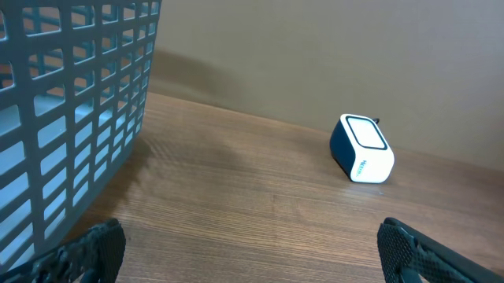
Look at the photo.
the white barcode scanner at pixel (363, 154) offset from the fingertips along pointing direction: 328 millimeters
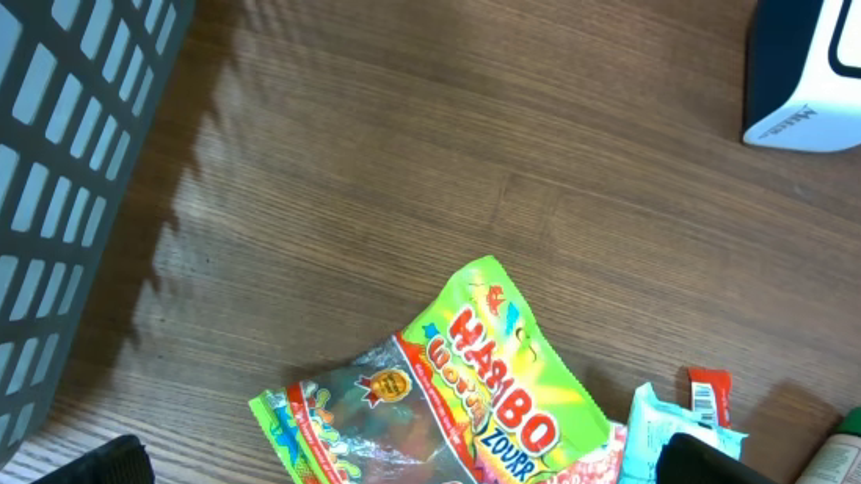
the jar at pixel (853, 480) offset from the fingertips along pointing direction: 156 millimeters
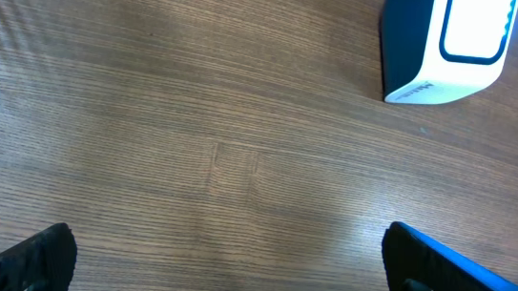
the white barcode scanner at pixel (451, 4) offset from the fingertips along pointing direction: 194 millimeters
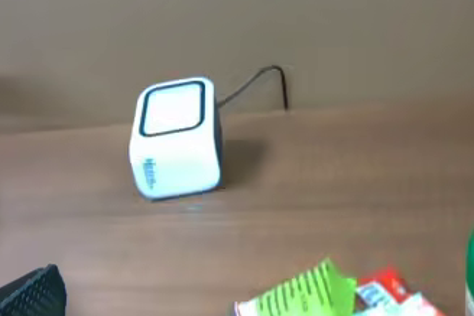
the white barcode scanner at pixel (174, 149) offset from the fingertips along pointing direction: 345 millimeters
